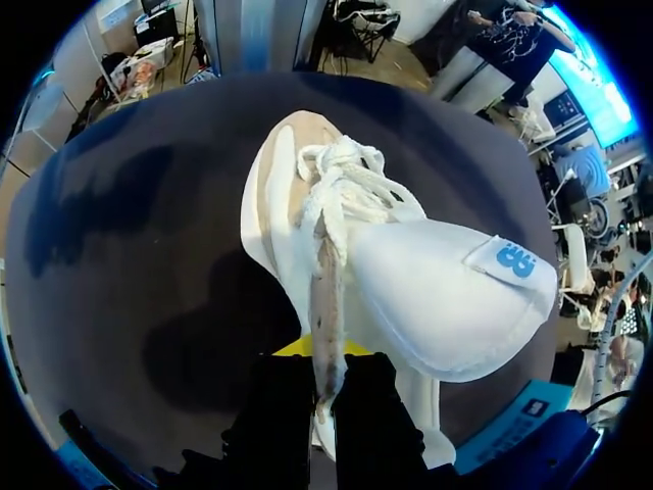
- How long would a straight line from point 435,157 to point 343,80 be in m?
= 0.182
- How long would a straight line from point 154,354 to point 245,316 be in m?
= 0.115
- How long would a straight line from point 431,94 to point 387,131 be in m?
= 1.388
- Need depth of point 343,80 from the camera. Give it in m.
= 0.254
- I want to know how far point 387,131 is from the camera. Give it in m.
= 0.249
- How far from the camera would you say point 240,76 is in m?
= 0.220
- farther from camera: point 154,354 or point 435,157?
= point 435,157
